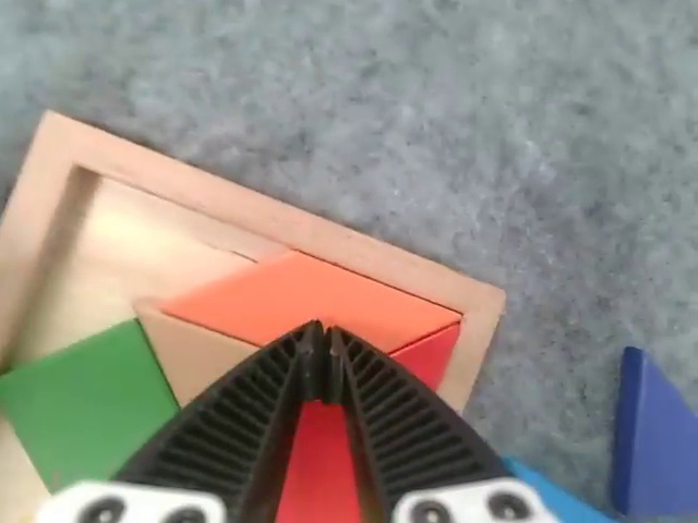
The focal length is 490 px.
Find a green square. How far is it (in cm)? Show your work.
Pixel: (87, 397)
Edge pixels: (21, 442), (163, 376)
Size in the image = sqrt((163 - 21)**2 + (442 - 376)**2) = 157 px
Physical size ~ 3.6 cm
Distance = focal length * physical size / size in the image = 490 * 3.6 / 157 = 11.2 cm
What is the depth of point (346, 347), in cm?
11.5
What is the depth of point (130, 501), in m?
0.070
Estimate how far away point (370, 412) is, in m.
0.095
